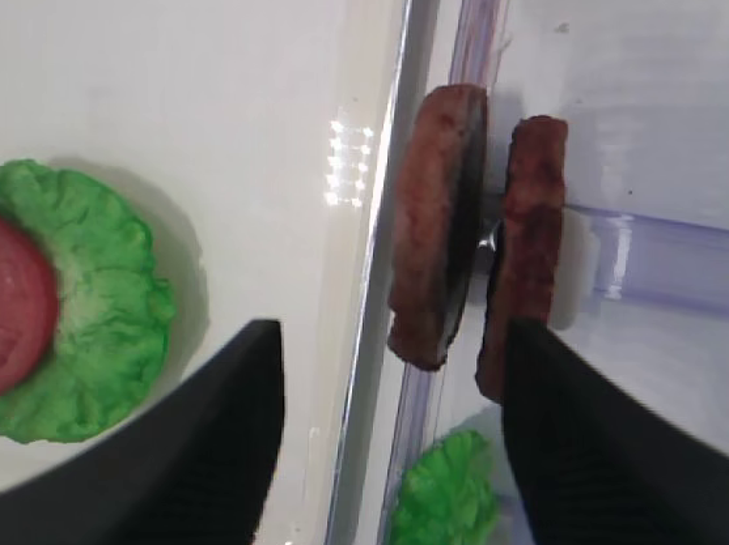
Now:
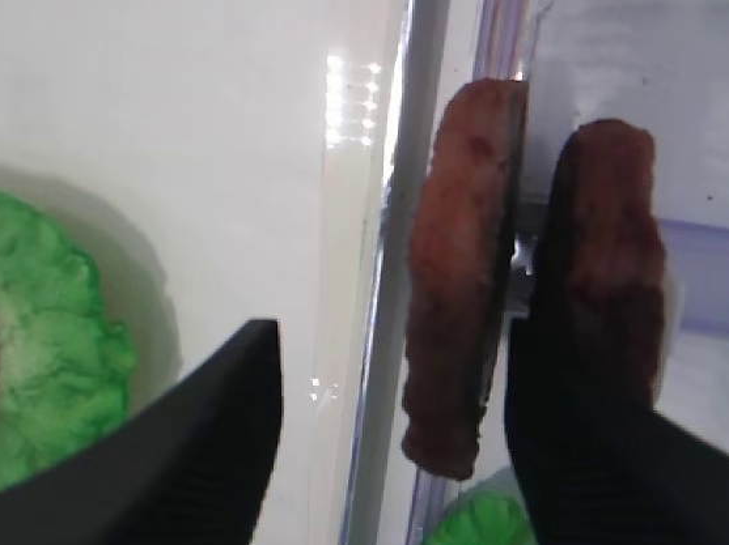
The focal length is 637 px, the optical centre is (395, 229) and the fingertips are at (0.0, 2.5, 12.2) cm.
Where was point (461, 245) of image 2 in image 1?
[431, 181]
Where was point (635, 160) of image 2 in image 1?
[552, 135]
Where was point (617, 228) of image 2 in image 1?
[535, 172]
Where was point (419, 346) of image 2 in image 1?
[400, 253]
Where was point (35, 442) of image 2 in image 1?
[87, 380]
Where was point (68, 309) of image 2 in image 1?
[124, 267]
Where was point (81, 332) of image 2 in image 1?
[133, 287]
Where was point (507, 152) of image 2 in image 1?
[464, 125]
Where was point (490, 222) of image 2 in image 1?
[451, 169]
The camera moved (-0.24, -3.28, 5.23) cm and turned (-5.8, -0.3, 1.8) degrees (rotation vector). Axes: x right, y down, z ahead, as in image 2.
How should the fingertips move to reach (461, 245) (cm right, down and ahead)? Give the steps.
In image 1: (431, 181)
Lens distortion: small
With the camera's turn undone = (431, 181) rotated by (5.8, 0.3, -1.8) degrees = (432, 114)
Disparity in y = 114 - 245 = -131 px
Pixels from centre = 114 - 229 = -115 px
Depth = (focal length · move down - pixels from centre · move ahead) / disparity = (637 · (-3.28) - (-115) · 5.23) / (-131) = (-2089.36 - (-601.45)) / (-131) = -1487.91 / (-131) = 11.4 cm
Right of the camera = (x - centre x) · depth / focal length = (461 - 395) · 11.4 / 637 = 1.2 cm
Down from the camera = (y - centre y) · depth / focal length = (245 - 229) · 11.4 / 637 = 0.3 cm
From the fingertips = (right, down, depth) - fingertips = (1.2, 0.3, 11.4) - (0.0, 2.5, 12.2) = (1.2, -2.2, -0.8) cm
Between the fingers? no
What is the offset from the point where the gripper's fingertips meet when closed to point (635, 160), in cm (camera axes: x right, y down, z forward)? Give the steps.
In image 1: (552, 135)
Lens distortion: small
With the camera's turn undone = (552, 135) rotated by (5.8, 0.3, -1.8) degrees = (555, 63)
Disparity in y = 63 - 160 = -97 px
Pixels from centre = 63 - 229 = -166 px
Depth = (focal length · move down - pixels from centre · move ahead) / disparity = (637 · (-3.28) - (-166) · 5.23) / (-97) = (-2089.36 - (-868.18)) / (-97) = -1221.18 / (-97) = 12.6 cm
Right of the camera = (x - centre x) · depth / focal length = (635 - 395) · 12.6 / 637 = 4.7 cm
Down from the camera = (y - centre y) · depth / focal length = (160 - 229) · 12.6 / 637 = -1.4 cm
From the fingertips = (right, down, depth) - fingertips = (4.7, -1.4, 12.6) - (0.0, 2.5, 12.2) = (4.7, -3.9, 0.4) cm
Between the fingers? no
